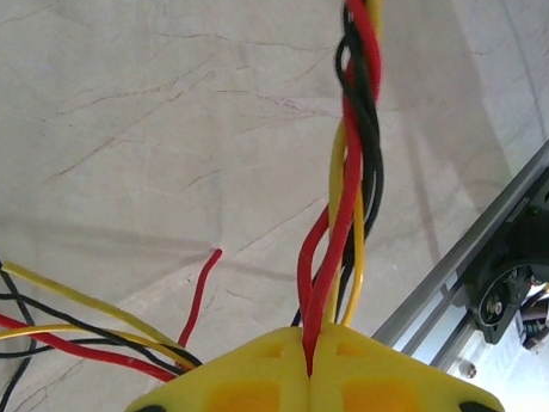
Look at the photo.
As far as I can tell, the spot at pixel (41, 145) is 15.9 cm from the camera.
Going straight from the braid @ (361, 91) to the spot at pixel (41, 145) covers 11.5 cm.
Measured point to point, the spot at pixel (413, 11) and the spot at pixel (49, 240) are 25.3 cm apart.
From the lens, the spot at pixel (394, 370) is about 7.3 cm away.
The spot at pixel (49, 240) sits 16.2 cm from the camera.
